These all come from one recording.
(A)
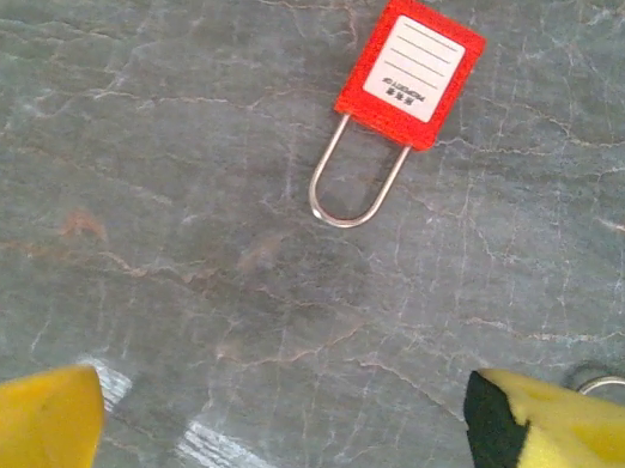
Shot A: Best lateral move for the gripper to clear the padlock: left.
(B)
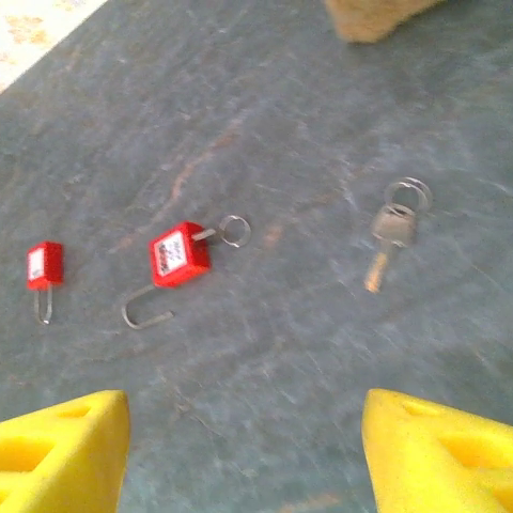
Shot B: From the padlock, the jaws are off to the right as seen in the photo.
